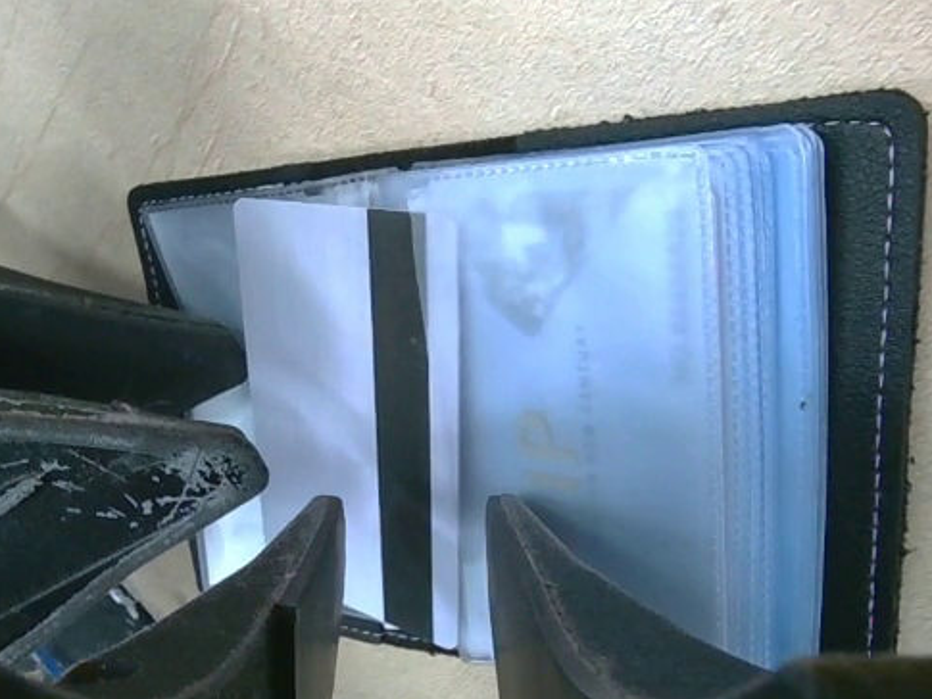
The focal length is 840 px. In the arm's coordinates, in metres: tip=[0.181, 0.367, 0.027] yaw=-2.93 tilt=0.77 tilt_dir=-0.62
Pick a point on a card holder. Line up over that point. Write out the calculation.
Card holder: pixel (865, 123)
Spot straight below the gripper: (439, 495)
Error right in the picture ~ 0.061 m
Error up in the picture ~ 0.066 m
Picture right, in the arm's axes = (cos(yaw), sin(yaw)) = (cos(-2.93), sin(-2.93)) = (-0.978, -0.210)
Picture up, in the arm's axes = (-sin(yaw), cos(yaw)) = (0.210, -0.978)
Move = error right * picture right + error up * picture up = 0.061 * (-0.978, -0.210) + 0.066 * (0.210, -0.978) = (-0.046, -0.077) m
Target = tip + move = (0.181, 0.367) + (-0.046, -0.077) = (0.135, 0.290) m
Distance to move = sqrt((-0.046)**2 + (-0.077)**2) = 0.090 m
Lined up before the move (within 0.02 m)? 0.090 >= 0.02, so no
